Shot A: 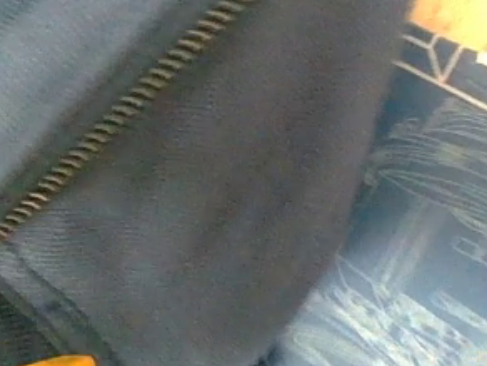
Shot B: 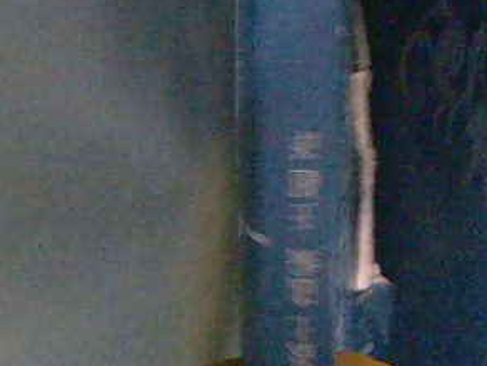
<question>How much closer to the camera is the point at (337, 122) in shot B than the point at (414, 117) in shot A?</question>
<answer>6.5cm</answer>
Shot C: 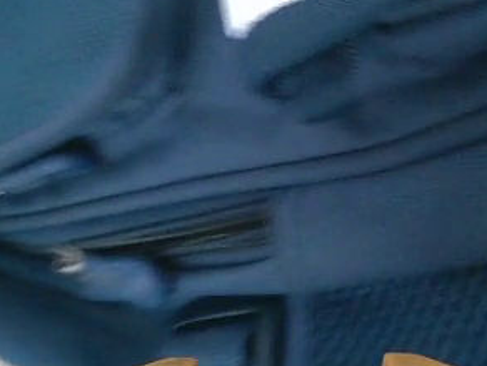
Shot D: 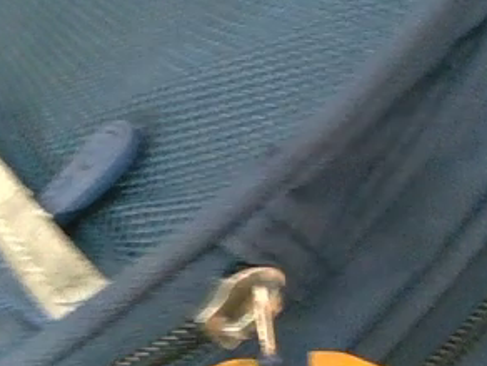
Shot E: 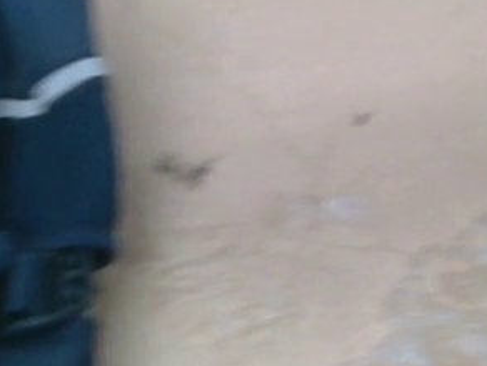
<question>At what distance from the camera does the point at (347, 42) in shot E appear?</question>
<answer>38.3cm</answer>
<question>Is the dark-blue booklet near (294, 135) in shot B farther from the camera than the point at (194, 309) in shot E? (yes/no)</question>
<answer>no</answer>
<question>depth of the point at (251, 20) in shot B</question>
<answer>6.5cm</answer>
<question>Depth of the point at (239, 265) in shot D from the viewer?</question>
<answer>9.6cm</answer>
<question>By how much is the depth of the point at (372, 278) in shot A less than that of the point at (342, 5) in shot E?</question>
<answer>26.2cm</answer>
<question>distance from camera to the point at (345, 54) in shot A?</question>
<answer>11.8cm</answer>
